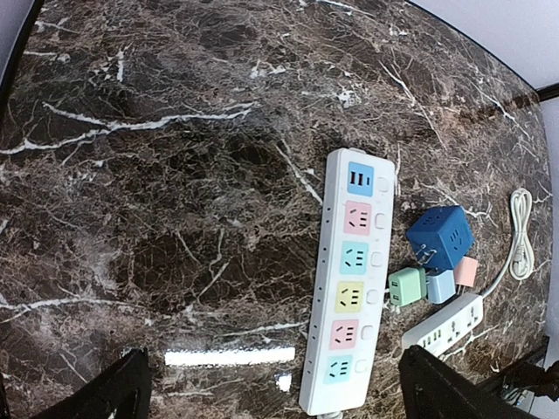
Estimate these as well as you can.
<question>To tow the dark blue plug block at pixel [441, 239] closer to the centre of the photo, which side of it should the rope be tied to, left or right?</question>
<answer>Left</answer>
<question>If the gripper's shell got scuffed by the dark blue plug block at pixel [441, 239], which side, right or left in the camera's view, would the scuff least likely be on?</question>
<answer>Left</answer>
